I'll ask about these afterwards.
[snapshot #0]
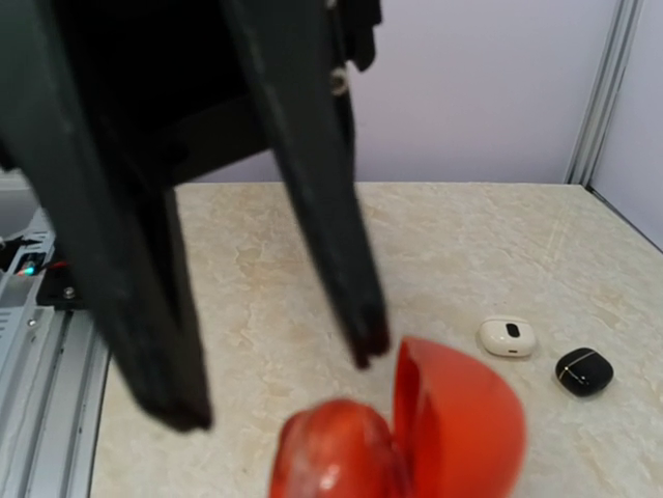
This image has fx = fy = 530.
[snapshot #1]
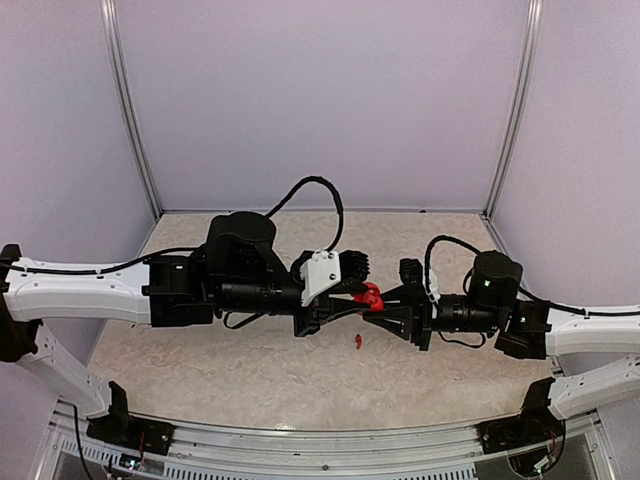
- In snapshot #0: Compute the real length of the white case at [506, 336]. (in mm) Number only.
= 54
